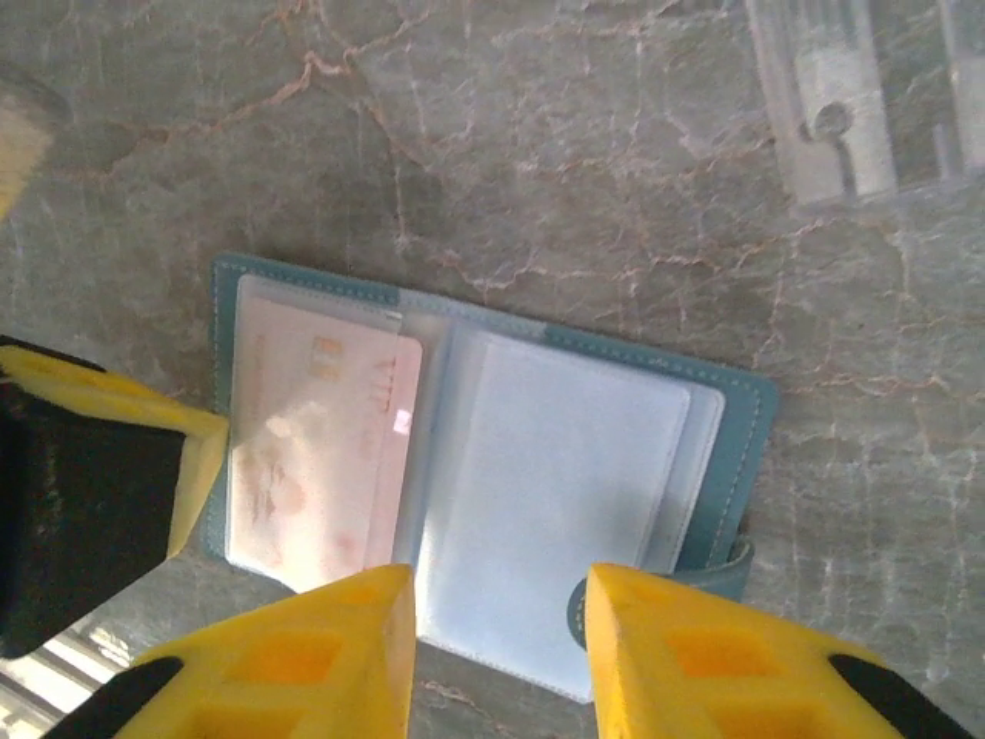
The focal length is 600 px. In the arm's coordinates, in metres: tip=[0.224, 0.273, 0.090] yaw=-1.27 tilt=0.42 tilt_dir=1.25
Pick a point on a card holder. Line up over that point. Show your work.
Card holder: at (570, 450)
Where the gripper would land: (587, 451)
Offset right in the picture ≈ -0.004 m
Offset up in the picture ≈ 0.000 m
Picture right, in the arm's axes = (cos(yaw), sin(yaw)) = (cos(-1.27), sin(-1.27)) = (0.296, -0.955)
Picture up, in the arm's axes = (-sin(yaw), cos(yaw)) = (0.955, 0.296)
Move = offset right · picture right + offset up · picture up = -0.004 · (0.296, -0.955) + 0.000 · (0.955, 0.296) = (-0.001, 0.004) m
New position = tip + move = (0.224, 0.273) + (-0.001, 0.004) = (0.223, 0.277) m
Distance to move = √((-0.001)² + 0.004²) = 0.004 m
Already lined up (within 0.02 m)? 0.004 < 0.02, so yes
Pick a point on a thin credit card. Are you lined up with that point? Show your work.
Thin credit card: at (323, 384)
Where the gripper would land: (587, 451)
Offset right in the picture ≈ -0.075 m
Offset up in the picture ≈ 0.013 m
Picture right, in the arm's axes = (cos(yaw), sin(yaw)) = (cos(-1.27), sin(-1.27)) = (0.296, -0.955)
Picture up, in the arm's axes = (-sin(yaw), cos(yaw)) = (0.955, 0.296)
Move = offset right · picture right + offset up · picture up = -0.075 · (0.296, -0.955) + 0.013 · (0.955, 0.296) = (-0.010, 0.075) m
New position = tip + move = (0.224, 0.273) + (-0.010, 0.075) = (0.214, 0.348) m
Distance to move = √((-0.010)² + 0.075²) = 0.076 m
Lined up (within 0.02 m)? 0.076 ≥ 0.02, so no
